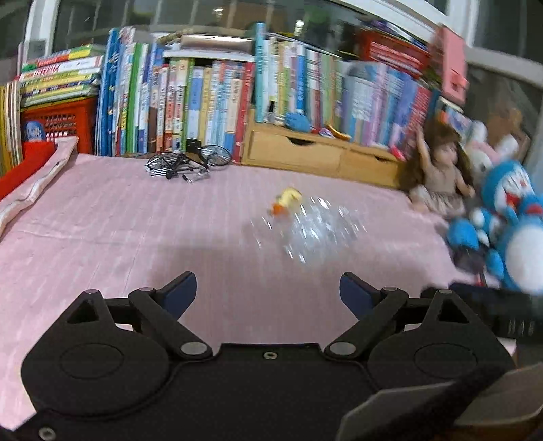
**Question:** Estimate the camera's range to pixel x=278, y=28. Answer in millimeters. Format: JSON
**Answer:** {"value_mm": 657}

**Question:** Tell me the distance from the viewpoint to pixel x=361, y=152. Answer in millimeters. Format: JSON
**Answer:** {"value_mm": 621}

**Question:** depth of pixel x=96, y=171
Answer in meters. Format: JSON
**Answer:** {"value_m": 0.419}

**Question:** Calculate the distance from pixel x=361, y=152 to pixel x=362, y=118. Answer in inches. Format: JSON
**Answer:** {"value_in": 3.5}

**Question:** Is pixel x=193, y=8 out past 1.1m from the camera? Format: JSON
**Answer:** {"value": false}

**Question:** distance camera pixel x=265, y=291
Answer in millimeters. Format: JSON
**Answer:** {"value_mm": 279}

